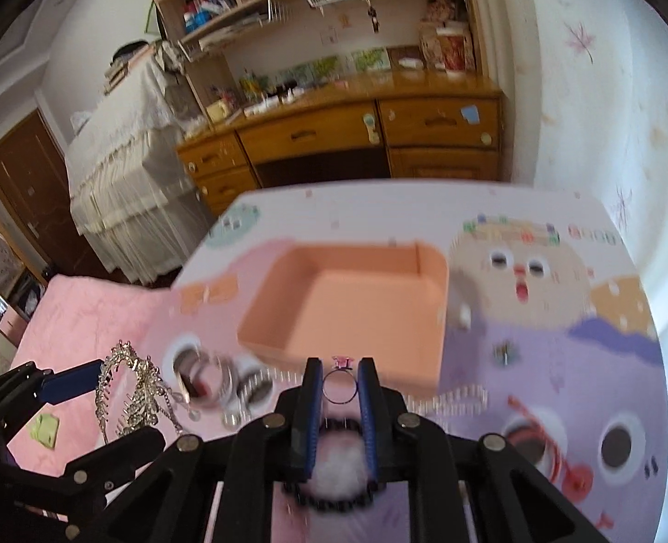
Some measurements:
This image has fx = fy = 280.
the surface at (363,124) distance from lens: 736mm
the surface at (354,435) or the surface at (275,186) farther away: the surface at (275,186)
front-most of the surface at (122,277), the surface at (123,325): the surface at (123,325)
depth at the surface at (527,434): 153mm
